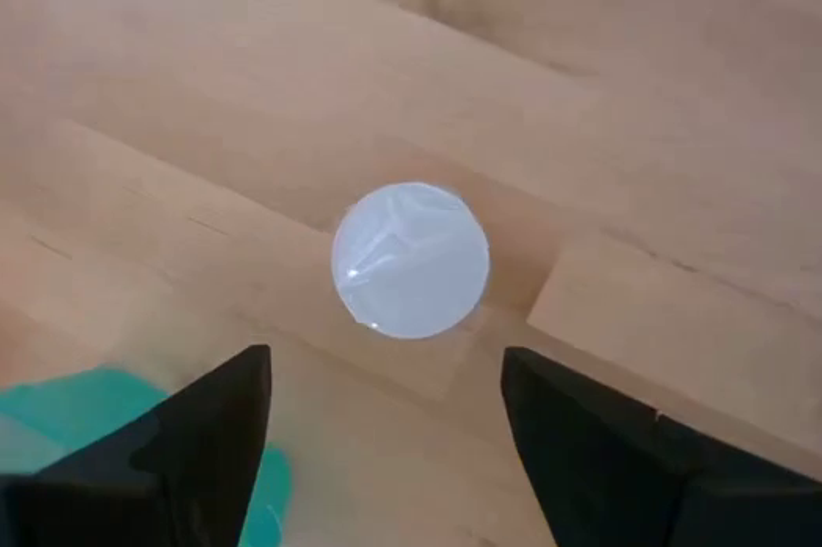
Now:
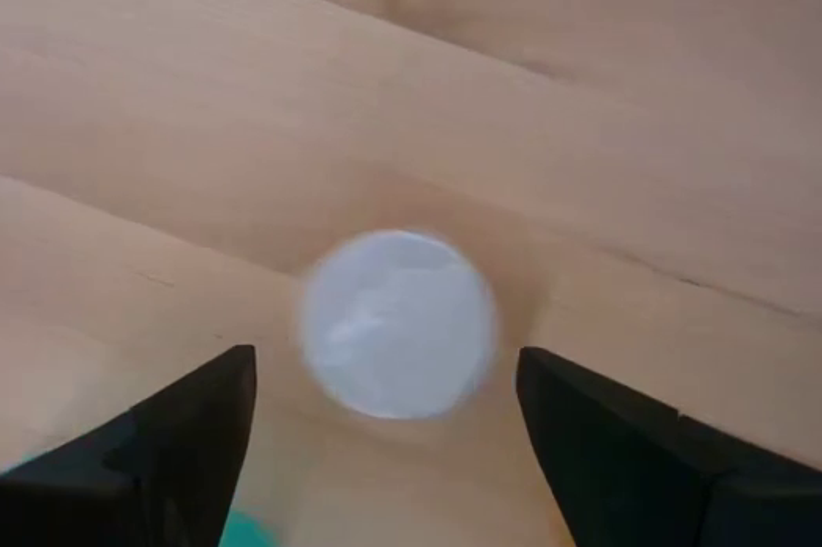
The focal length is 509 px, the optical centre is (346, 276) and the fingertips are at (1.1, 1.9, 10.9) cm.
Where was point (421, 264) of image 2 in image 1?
[434, 209]
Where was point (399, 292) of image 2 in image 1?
[414, 233]
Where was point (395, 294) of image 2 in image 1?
[410, 235]
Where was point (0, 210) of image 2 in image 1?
[87, 159]
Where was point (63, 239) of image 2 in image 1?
[135, 186]
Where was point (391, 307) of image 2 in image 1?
[406, 247]
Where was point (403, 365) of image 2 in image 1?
[413, 295]
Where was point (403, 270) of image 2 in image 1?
[419, 213]
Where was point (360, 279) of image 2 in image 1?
[382, 219]
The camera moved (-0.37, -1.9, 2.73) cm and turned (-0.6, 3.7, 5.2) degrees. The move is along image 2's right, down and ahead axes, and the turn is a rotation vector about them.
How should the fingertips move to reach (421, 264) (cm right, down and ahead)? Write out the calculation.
Same point in image 1: (434, 209)
Lens distortion: small
Without the rotation = (434, 209) rotated by (0.6, -3.7, -5.2) degrees = (394, 198)
Parallax in y = 198 - 264 = -66 px
Pixels from centre = 198 - 276 = -78 px
Depth = (focal length * move down - pixels from centre * move ahead) / parallax = (509 * (-1.9) - (-78) * 2.73) / (-66) = (-967.1 - (-212.94)) / (-66) = -754.16 / (-66) = 11.4 cm
Right of the camera = (x - centre x) * depth / focal length = (421 - 346) * 11.4 / 509 = 1.7 cm
Down from the camera = (y - centre y) * depth / focal length = (264 - 276) * 11.4 / 509 = -0.3 cm
Offset = (right, down, depth) - fingertips = (1.7, -0.3, 11.4) - (1.1, 1.9, 10.9) = (0.6, -2.2, 0.5) cm
Would closing now pinch that exact spot? no
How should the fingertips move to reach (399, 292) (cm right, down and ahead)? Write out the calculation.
Same point in image 1: (414, 233)
Lens distortion: small
Without the rotation = (414, 233) rotated by (0.6, -3.7, -5.2) degrees = (376, 223)
Parallax in y = 223 - 292 = -69 px
Pixels from centre = 223 - 276 = -53 px
Depth = (focal length * move down - pixels from centre * move ahead) / parallax = (509 * (-1.9) - (-53) * 2.73) / (-69) = (-967.1 - (-144.69)) / (-69) = -822.41 / (-69) = 11.9 cm
Right of the camera = (x - centre x) * depth / focal length = (399 - 346) * 11.9 / 509 = 1.2 cm
Down from the camera = (y - centre y) * depth / focal length = (292 - 276) * 11.9 / 509 = 0.4 cm
Offset = (right, down, depth) - fingertips = (1.2, 0.4, 11.9) - (1.1, 1.9, 10.9) = (0.1, -1.5, 1.0) cm
Would closing now pinch that exact spot? maybe
